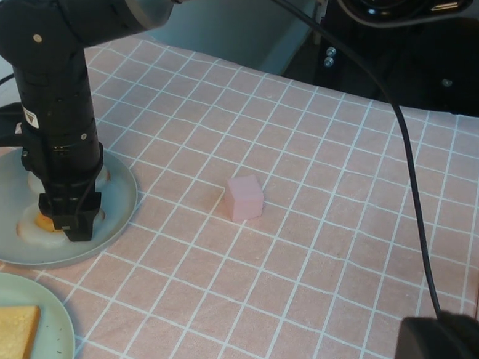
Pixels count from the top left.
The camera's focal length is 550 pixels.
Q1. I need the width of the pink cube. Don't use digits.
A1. Four centimetres.

